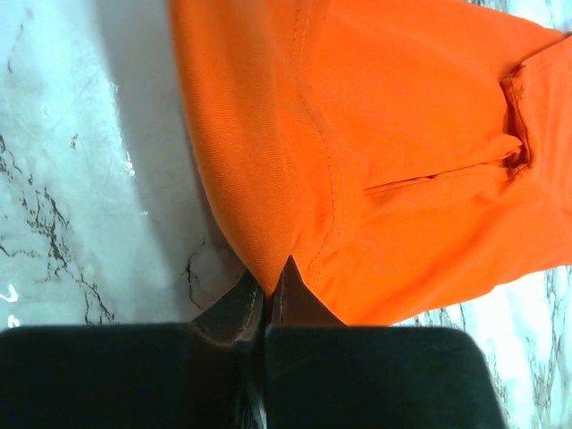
Q1. The point at 344,112 is how far from the camera? Use centimeters. Answer in JSON.
A1. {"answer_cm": 18}

Q2. What depth does the camera see the point at 18,44 at? Use centimeters. Answer in JSON.
A2. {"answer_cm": 12}

Q3. Could you check if the point at 527,258 is closer to the camera than 10 centimetres? Answer in JSON.
A3. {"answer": false}

Q4. The point at 483,37 is how far from the point at 344,112? Use centimeters. Answer in JSON.
A4. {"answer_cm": 15}

Q5. How do the point at 440,254 and the point at 549,302 compare, which is closer to the camera? Answer in JSON.
A5. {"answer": "point at 440,254"}

Q6. Let me know the depth of the point at 483,37. Use centimeters. Answer in JSON.
A6. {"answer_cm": 25}

Q7. i need the depth for the point at 35,305
Use centimeters. Answer in JSON.
A7. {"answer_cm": 13}

